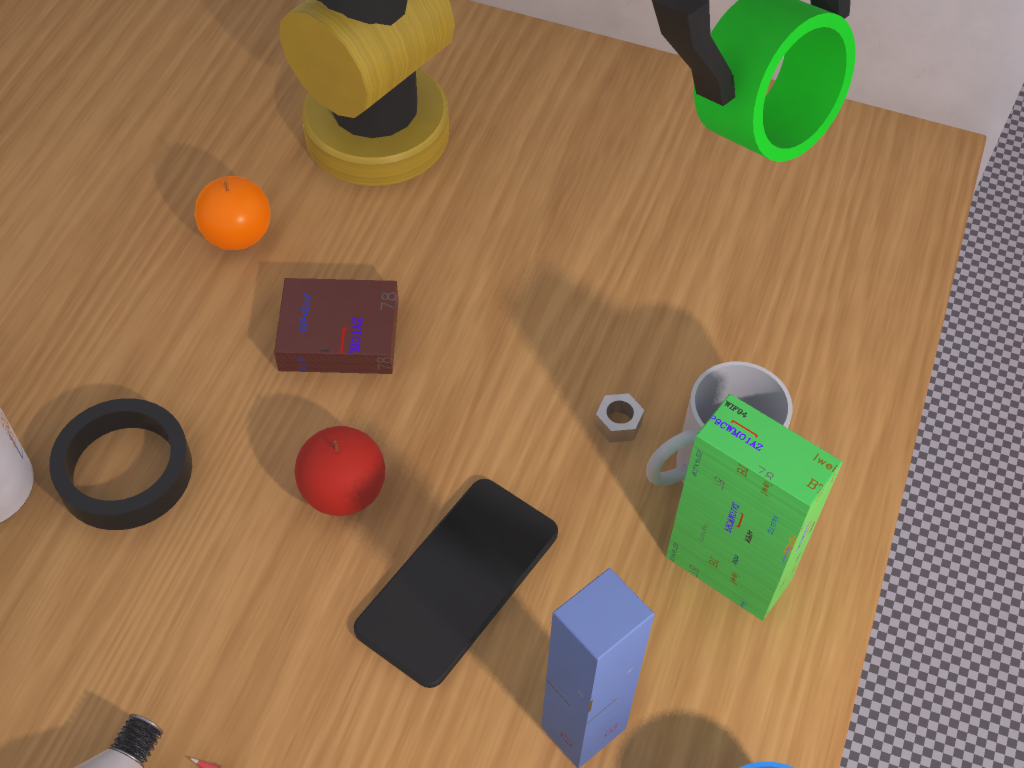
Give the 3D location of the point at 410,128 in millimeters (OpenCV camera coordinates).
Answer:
(-87, -219, 1165)

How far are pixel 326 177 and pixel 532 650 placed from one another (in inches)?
18.41

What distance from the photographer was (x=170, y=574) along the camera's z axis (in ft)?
3.180

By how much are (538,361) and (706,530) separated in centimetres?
22.6

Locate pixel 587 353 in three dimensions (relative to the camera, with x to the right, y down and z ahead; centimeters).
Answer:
(6.0, -2.4, 108.1)

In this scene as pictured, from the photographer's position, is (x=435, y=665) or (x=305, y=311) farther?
(x=305, y=311)

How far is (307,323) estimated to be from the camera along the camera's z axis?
1.059 meters

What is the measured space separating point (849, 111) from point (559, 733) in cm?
65.0

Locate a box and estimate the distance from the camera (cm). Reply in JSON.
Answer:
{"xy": [337, 326], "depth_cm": 105.8}

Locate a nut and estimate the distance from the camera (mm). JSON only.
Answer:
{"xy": [623, 407], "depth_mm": 1044}

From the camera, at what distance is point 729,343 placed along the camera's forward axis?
1.089 m

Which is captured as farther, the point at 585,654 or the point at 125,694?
the point at 125,694

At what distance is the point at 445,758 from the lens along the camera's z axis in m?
0.899

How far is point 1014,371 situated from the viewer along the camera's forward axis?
2.227 meters

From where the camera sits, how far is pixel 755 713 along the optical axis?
3.017ft

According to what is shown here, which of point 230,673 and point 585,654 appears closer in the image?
point 585,654

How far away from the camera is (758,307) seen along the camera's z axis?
3.639 ft

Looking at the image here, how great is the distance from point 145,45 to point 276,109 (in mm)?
152

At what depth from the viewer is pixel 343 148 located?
45.32 inches
